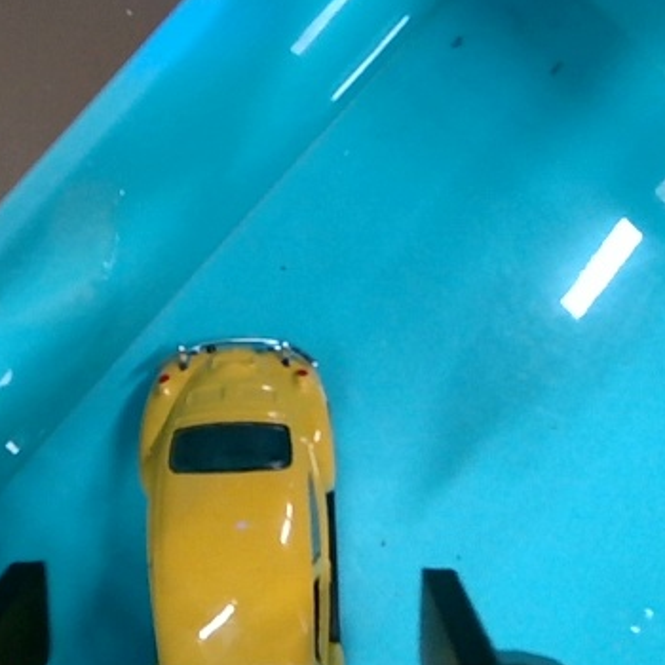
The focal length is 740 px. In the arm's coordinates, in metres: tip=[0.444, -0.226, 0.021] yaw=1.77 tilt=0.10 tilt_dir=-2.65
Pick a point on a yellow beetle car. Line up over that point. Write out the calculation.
Yellow beetle car: at (242, 513)
Where the gripper would land: (239, 593)
Error right in the picture ≈ 0.002 m
Error up in the picture ≈ 0.021 m
Picture right, in the arm's axes = (cos(yaw), sin(yaw)) = (cos(1.77), sin(1.77)) = (-0.198, 0.980)
Picture up, in the arm's axes = (-sin(yaw), cos(yaw)) = (-0.980, -0.198)
Move = error right * picture right + error up * picture up = 0.002 * (-0.198, 0.980) + 0.021 * (-0.980, -0.198) = (-0.021, -0.002) m
Goal = tip + move = (0.444, -0.226) + (-0.021, -0.002) = (0.423, -0.228) m
Distance to move = sqrt((-0.021)^2 + (-0.002)^2) = 0.021 m
Lined up before the move (within 0.02 m)? 0.021 >= 0.02, so no
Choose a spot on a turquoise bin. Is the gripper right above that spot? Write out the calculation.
Turquoise bin: at (588, 475)
Where the gripper would land: (239, 593)
Error right in the picture ≈ 0.088 m
Error up in the picture ≈ 0.019 m
Picture right, in the arm's axes = (cos(yaw), sin(yaw)) = (cos(1.77), sin(1.77)) = (-0.198, 0.980)
Picture up, in the arm's axes = (-sin(yaw), cos(yaw)) = (-0.980, -0.198)
Move = error right * picture right + error up * picture up = 0.088 * (-0.198, 0.980) + 0.019 * (-0.980, -0.198) = (-0.036, 0.082) m
Goal = tip + move = (0.444, -0.226) + (-0.036, 0.082) = (0.408, -0.144) m
Distance to move = sqrt((-0.036)^2 + 0.082^2) = 0.090 m
Lined up (within 0.02 m)? 0.090 >= 0.02, so no
